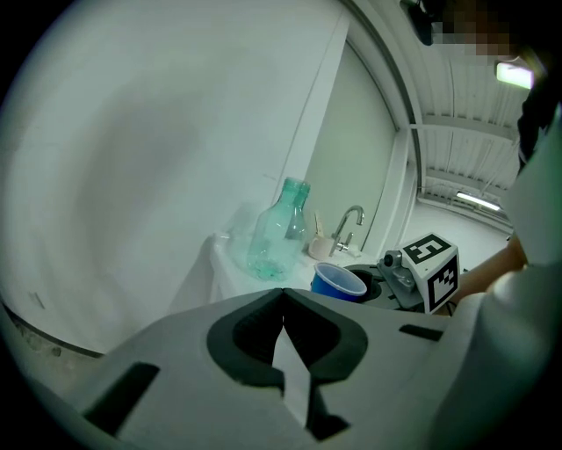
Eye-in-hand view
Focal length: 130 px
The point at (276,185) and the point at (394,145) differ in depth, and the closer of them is the point at (276,185).
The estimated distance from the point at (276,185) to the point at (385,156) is 1.627 m.
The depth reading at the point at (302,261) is 0.459 m.
